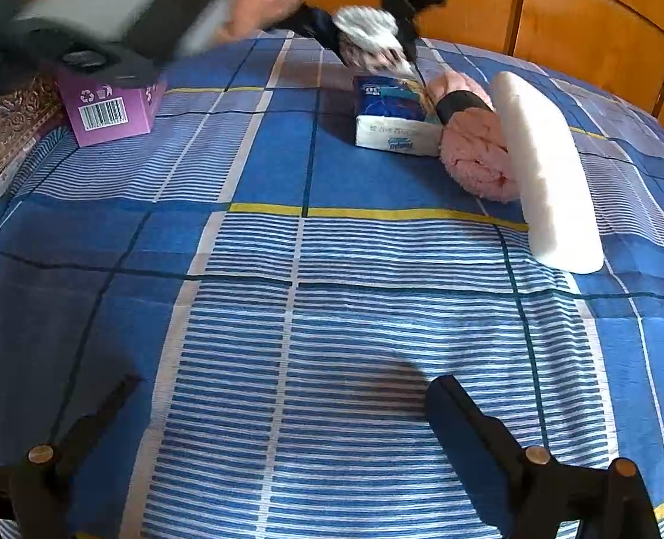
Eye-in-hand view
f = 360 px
Who's farther from the camera here, the surface at <267, 61> or the surface at <421, 160>?
Answer:
the surface at <267, 61>
Who's farther from the camera here, the surface at <14, 103> or the surface at <426, 524>?
Answer:
the surface at <14, 103>
Who's farther from the camera here, the surface at <58, 340> or the surface at <439, 255>?
Answer:
the surface at <439, 255>
Based on this photo, what's the distance between the surface at <14, 103> and the surface at <426, 524>?
Answer:
~0.305 meters
From the camera, how far is the surface at <260, 515>?
Answer:
~0.087 meters
Tell me how far it is between the surface at <421, 160> and the surface at <260, 515>.
Answer:
~0.200 meters
